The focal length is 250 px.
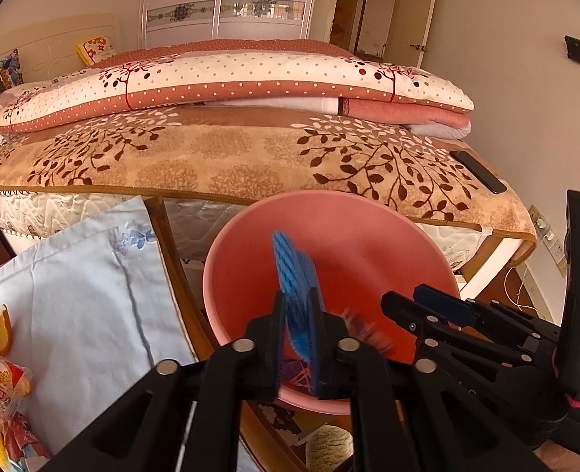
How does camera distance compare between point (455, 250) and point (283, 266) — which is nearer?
point (283, 266)

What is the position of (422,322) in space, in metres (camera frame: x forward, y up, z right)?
(0.124, -0.050, 0.076)

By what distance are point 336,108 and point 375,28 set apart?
3.181m

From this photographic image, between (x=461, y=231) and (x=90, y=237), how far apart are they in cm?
58.3

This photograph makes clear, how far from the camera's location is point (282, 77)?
434mm

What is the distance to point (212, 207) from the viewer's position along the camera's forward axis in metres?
0.375

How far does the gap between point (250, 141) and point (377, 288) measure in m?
0.298

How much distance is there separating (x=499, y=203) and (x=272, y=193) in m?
0.450

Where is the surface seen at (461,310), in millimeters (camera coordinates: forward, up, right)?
(140, -53, 120)

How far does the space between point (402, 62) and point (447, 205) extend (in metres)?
2.682

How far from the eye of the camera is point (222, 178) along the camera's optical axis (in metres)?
0.338

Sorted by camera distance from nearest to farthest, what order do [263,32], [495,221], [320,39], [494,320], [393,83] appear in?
[494,320], [495,221], [393,83], [263,32], [320,39]

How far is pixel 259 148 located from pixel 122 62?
4.387 feet

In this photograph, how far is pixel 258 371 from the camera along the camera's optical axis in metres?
0.071

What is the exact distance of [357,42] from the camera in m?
2.469

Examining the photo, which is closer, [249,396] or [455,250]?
[249,396]

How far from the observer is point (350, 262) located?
0.323 m

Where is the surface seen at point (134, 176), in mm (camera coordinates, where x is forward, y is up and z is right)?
(325, 91, -241)

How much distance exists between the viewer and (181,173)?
33.3 centimetres

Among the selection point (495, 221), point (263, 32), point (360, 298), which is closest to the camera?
point (360, 298)

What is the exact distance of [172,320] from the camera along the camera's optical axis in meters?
0.176

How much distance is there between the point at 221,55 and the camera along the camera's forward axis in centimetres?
43.5

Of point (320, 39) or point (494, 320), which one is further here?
point (320, 39)
